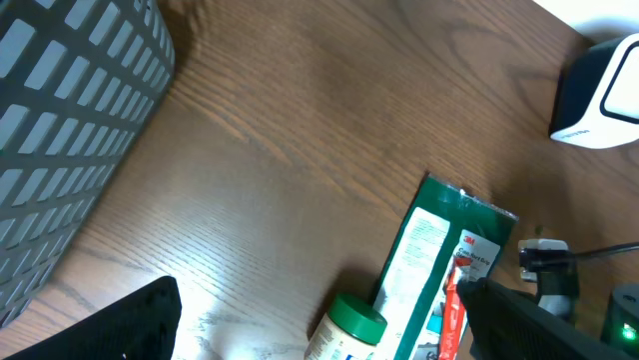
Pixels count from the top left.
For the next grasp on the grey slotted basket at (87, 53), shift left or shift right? Left.
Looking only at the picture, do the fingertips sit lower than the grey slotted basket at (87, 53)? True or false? True.
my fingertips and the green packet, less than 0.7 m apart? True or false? True.
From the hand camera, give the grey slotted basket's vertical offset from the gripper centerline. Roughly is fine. Up by 0.06 m.
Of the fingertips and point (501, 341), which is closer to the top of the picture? The fingertips.
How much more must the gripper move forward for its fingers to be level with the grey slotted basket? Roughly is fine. 0.13 m.
